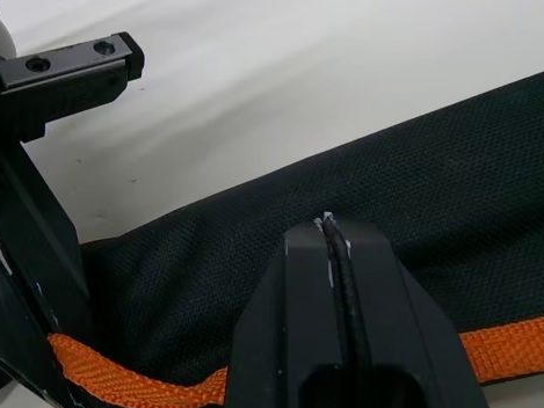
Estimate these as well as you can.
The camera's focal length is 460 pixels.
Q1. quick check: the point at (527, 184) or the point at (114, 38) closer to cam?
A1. The point at (527, 184).

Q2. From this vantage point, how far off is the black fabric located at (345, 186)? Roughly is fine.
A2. 11 centimetres.

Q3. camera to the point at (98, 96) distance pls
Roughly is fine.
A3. 13 centimetres.

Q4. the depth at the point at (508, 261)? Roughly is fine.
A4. 9 centimetres.

